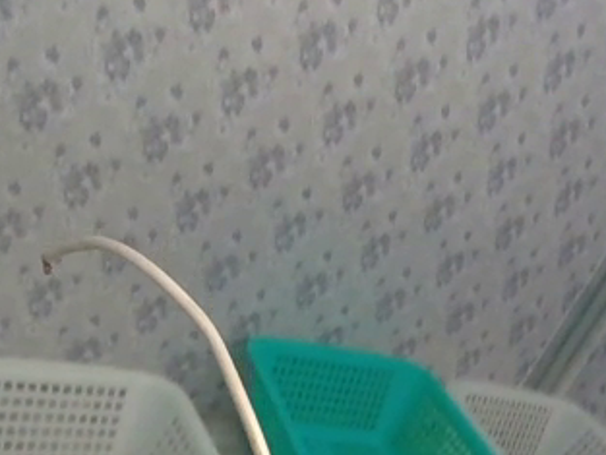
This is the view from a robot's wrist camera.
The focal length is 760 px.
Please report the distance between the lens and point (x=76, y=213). 72.8 cm.
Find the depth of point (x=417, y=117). 82.6 cm.
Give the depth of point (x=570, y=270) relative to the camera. 103.4 cm.
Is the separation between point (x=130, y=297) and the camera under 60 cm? No.
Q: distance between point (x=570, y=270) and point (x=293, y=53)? 52.2 cm.
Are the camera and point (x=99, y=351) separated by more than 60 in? No.
